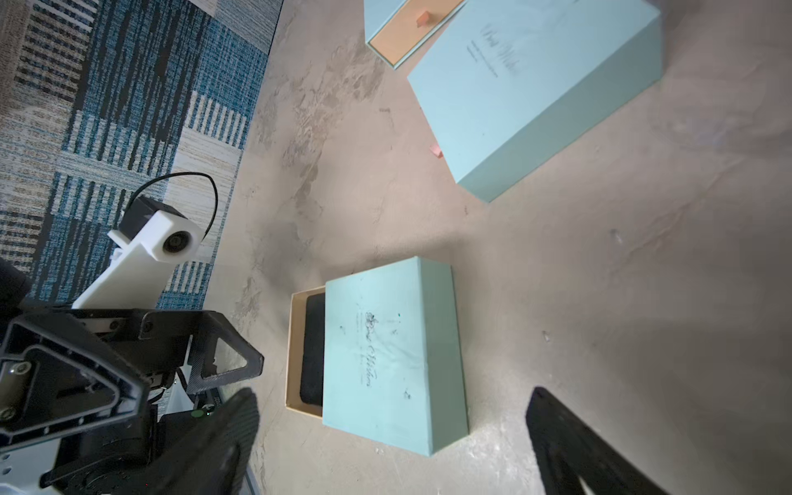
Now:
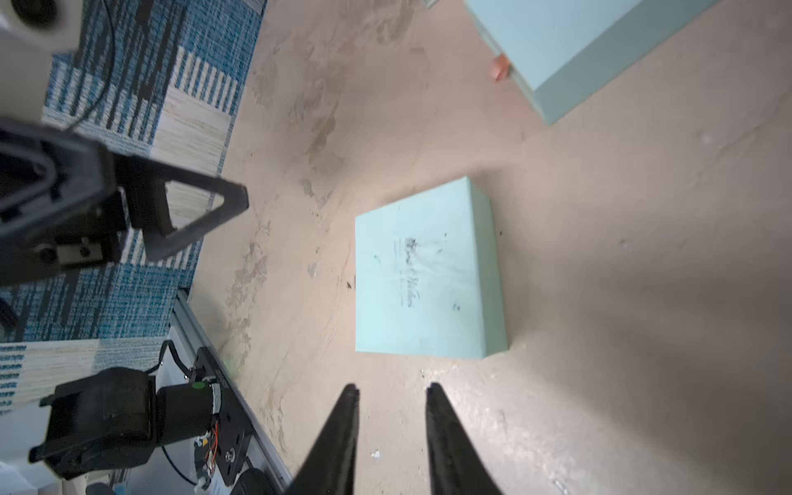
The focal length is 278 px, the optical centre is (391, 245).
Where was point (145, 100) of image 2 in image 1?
[162, 142]
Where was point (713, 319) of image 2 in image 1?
[617, 428]
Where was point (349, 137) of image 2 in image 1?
[328, 188]
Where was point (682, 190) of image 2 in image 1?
[596, 290]
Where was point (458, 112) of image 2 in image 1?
[415, 177]
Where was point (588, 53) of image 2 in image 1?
[503, 153]
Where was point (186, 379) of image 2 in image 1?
[188, 407]
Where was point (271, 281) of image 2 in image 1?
[262, 318]
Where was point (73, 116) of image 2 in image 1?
[99, 161]
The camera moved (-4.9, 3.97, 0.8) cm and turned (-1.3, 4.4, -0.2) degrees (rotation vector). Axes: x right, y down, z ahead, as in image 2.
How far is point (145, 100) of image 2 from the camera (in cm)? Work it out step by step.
In image 1: (162, 142)
Lens distortion: small, but non-square pixels can throw off triangulation
Depth by eye ≈ 50.0 cm
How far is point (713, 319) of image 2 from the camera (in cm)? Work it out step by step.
In image 1: (617, 428)
Lens distortion: small, but non-square pixels can throw off triangulation
Depth by eye ≈ 11.5 cm
